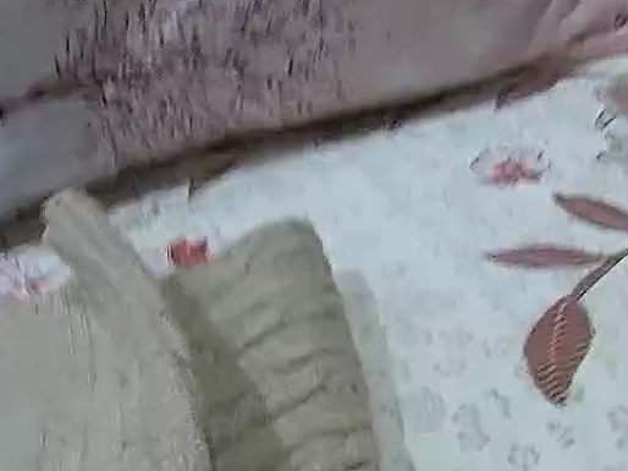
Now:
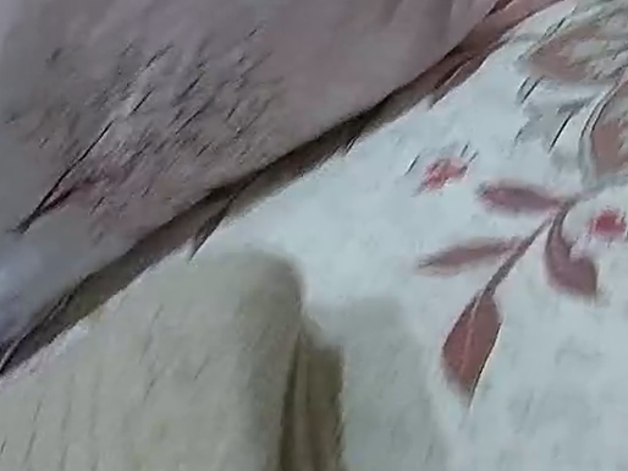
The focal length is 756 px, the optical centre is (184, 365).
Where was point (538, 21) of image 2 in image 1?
[612, 64]
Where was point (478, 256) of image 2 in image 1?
[561, 259]
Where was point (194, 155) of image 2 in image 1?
[237, 83]
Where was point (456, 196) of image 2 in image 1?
[531, 197]
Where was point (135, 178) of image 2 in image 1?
[161, 88]
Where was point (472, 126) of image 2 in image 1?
[546, 137]
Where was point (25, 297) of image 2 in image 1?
out of view
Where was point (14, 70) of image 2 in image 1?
out of view
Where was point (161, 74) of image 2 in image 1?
out of view
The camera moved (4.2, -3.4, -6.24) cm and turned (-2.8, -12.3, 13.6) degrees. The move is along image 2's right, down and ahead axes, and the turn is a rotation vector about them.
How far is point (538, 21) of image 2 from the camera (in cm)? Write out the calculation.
Match in image 1: (612, 64)
Lens distortion: too large to triangulate
Depth ≈ 27.3 cm
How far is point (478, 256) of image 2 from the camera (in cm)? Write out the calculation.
Match in image 1: (561, 259)
Lens distortion: too large to triangulate
Depth ≈ 23.3 cm
